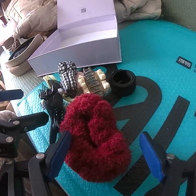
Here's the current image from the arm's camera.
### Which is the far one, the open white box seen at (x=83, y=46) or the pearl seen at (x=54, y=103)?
open white box

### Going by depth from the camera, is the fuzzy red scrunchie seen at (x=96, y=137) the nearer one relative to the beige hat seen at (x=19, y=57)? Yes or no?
Yes.

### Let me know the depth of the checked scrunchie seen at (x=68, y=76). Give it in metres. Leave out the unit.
0.181

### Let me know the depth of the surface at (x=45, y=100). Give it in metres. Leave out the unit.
0.167

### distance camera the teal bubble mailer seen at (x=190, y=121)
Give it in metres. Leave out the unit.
0.132

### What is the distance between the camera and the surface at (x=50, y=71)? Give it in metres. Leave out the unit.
0.273

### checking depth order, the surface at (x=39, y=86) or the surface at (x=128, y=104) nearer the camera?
surface at (x=128, y=104)

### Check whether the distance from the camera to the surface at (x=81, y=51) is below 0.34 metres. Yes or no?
Yes.

